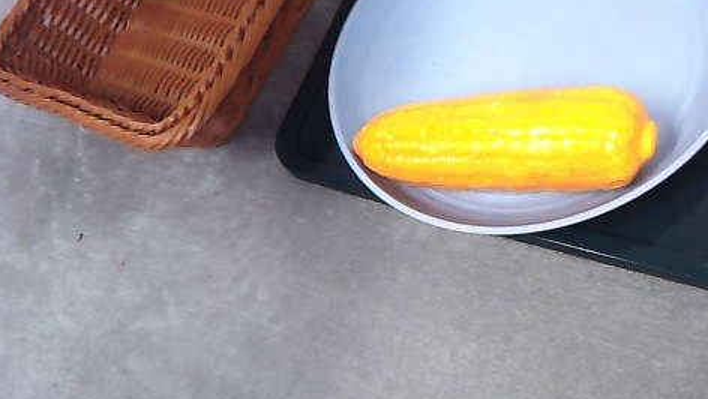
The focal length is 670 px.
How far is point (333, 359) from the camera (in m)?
0.34
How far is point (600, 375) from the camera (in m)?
0.29
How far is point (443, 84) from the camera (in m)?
0.37
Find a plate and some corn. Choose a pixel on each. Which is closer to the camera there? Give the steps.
Plate: pixel (506, 2), depth ≈ 37.2 cm
Corn: pixel (543, 138), depth ≈ 28.8 cm
Comparison: 28.8 < 37.2
Answer: corn
